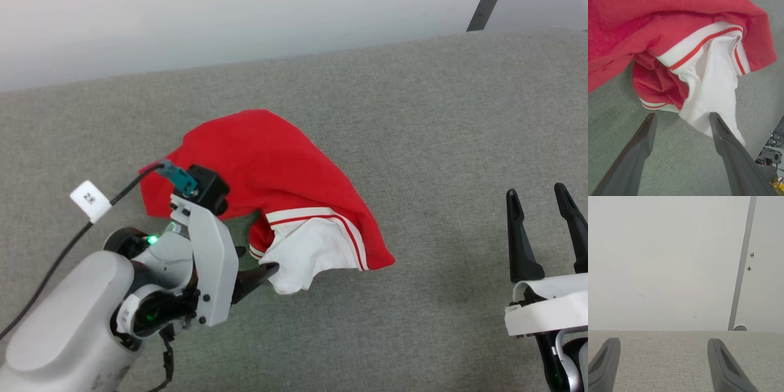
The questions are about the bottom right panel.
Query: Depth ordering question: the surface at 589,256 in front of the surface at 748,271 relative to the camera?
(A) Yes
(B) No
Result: (A) Yes
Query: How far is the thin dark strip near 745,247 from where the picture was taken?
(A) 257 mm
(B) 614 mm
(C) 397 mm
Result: (B) 614 mm
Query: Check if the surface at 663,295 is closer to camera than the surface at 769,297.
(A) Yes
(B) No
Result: (A) Yes
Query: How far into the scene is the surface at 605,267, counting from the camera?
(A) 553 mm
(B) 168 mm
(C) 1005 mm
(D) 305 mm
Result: (A) 553 mm
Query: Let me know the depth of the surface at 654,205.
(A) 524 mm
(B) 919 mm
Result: (A) 524 mm
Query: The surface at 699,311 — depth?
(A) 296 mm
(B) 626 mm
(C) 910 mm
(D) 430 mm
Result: (B) 626 mm
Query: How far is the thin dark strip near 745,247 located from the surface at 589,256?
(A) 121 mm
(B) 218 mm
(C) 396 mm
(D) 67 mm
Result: (C) 396 mm
